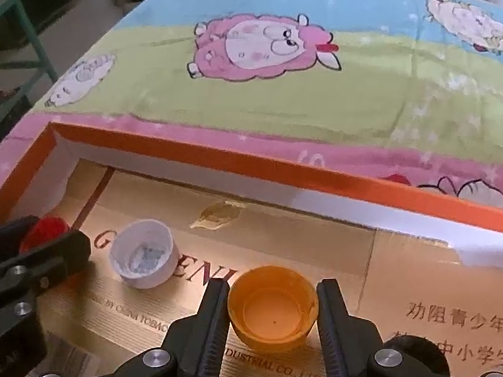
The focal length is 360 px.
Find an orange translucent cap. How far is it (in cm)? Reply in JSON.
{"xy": [273, 315], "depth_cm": 12.1}
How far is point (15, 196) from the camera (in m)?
0.163
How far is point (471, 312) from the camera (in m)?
0.130
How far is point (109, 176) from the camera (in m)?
0.190
